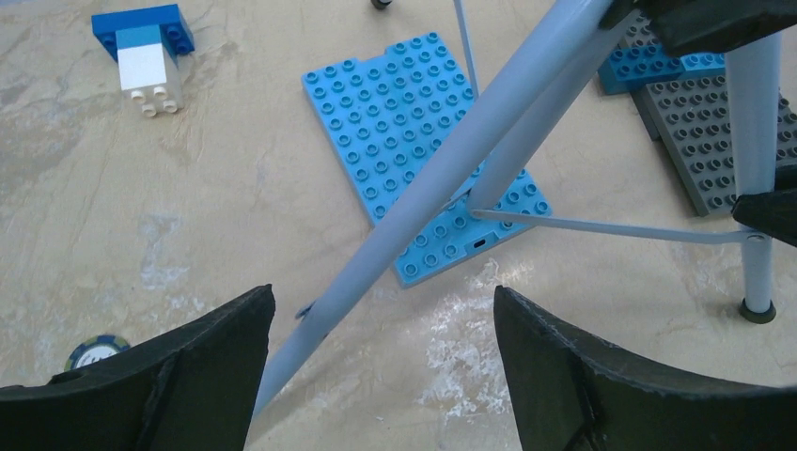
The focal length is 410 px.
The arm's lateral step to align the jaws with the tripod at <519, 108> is 0.039 m to the right.
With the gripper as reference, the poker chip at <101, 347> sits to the left.
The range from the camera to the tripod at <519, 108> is 0.110 m.
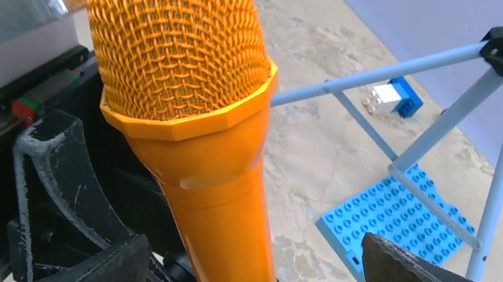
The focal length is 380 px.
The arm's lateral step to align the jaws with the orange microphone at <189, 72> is 0.014 m to the left.
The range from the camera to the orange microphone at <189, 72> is 0.088 m.
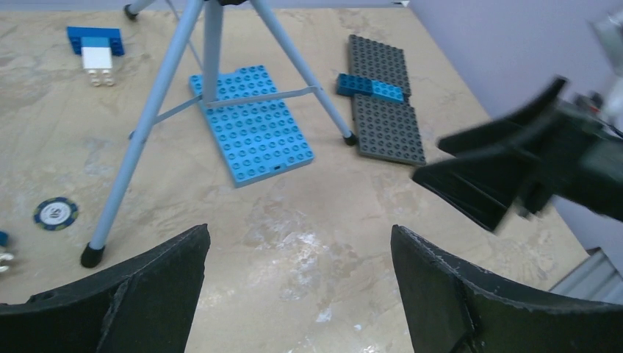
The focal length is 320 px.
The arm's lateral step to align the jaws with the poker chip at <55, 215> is 0.286 m to the left.
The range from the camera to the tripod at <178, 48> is 0.279 m.
